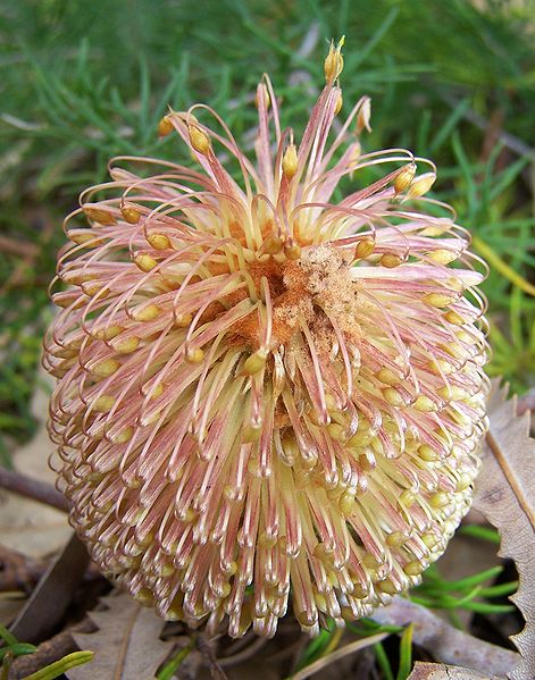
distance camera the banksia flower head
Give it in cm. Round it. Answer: approximately 20 cm
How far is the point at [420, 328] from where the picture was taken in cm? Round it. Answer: approximately 20 cm
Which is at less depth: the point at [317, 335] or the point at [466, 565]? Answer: the point at [317, 335]
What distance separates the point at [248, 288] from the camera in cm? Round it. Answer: approximately 20 cm
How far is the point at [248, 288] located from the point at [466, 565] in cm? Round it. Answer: approximately 10 cm
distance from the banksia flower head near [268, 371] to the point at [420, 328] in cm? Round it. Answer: approximately 3 cm
